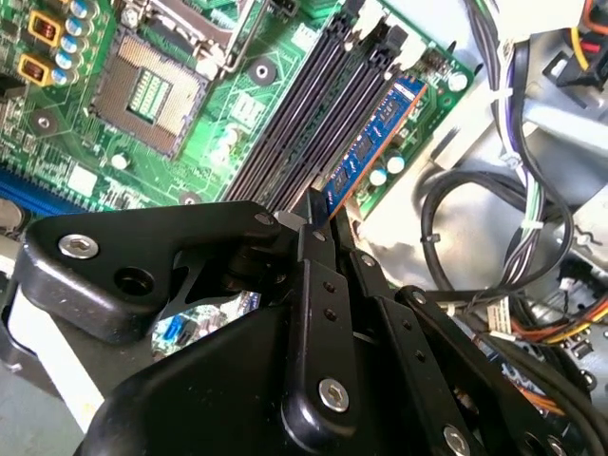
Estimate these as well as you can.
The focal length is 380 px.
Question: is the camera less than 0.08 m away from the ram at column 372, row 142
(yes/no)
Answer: No

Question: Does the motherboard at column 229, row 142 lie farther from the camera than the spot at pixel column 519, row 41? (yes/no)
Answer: Yes

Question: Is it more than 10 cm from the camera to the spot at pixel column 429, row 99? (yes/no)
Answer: Yes

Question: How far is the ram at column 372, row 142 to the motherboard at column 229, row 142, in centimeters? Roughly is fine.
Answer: About 7 cm apart.

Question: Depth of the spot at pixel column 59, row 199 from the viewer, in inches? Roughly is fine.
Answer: Approximately 8 in.

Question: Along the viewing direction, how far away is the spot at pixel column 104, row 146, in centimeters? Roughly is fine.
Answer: Approximately 18 cm.

